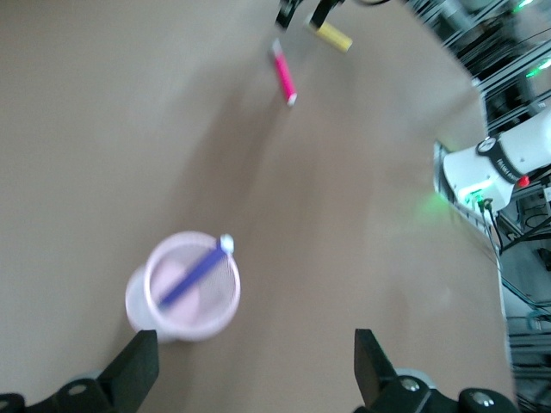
<question>I need the distance between the fingertips and the purple-blue pen.
a) 25.1 cm b) 14.6 cm c) 8.4 cm</question>
<answer>b)</answer>
